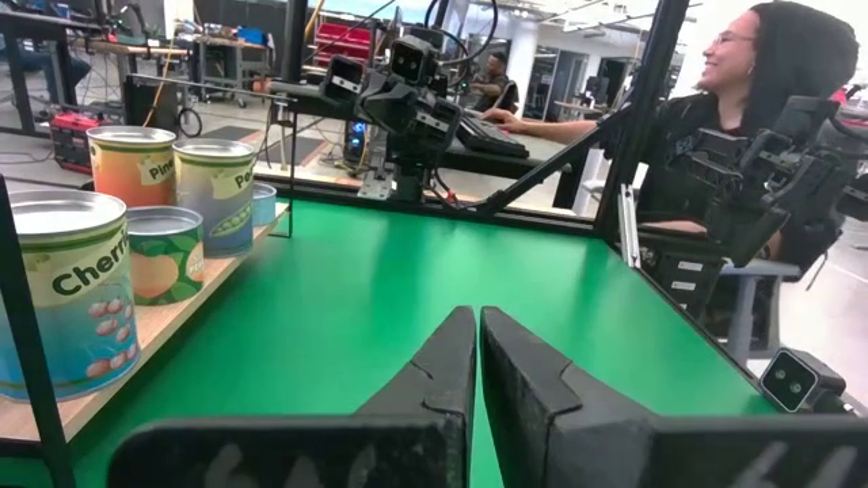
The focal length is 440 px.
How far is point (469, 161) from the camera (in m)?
1.13
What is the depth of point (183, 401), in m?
0.30
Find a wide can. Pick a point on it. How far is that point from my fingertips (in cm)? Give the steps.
Where the fingertips would meet: pixel (478, 325), depth ~ 11.0 cm
Wide can: pixel (212, 160), depth ~ 37.3 cm
Forward = object depth - fingertip depth = 37.3 - 11.0 = 26.3 cm
Right of the fingertips ~ -20.3 cm
Down from the fingertips ~ -9.4 cm
Total distance = sqrt(forward**2 + right**2 + down**2) = sqrt(26.3**2 + (-20.3)**2 + (-9.4)**2) = 34.5 cm
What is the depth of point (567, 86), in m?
3.92
